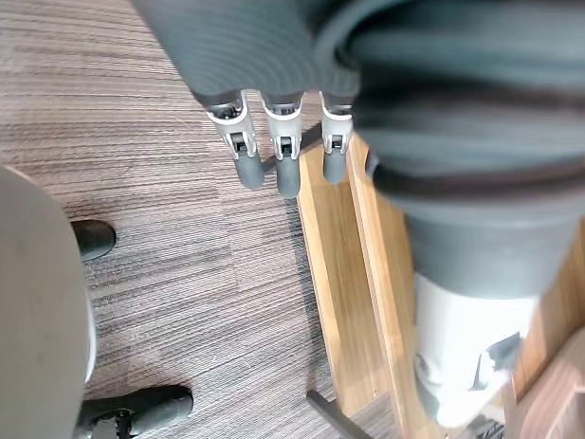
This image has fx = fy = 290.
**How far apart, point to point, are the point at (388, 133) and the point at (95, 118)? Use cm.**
I get 56.4cm.

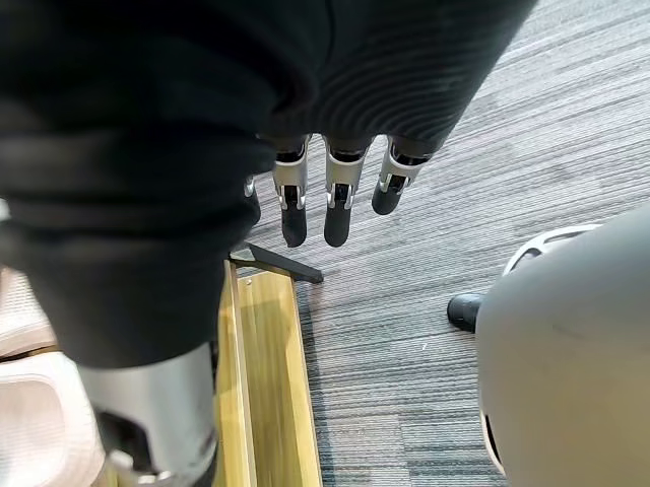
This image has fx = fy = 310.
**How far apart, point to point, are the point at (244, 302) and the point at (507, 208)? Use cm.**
I get 49.3cm.

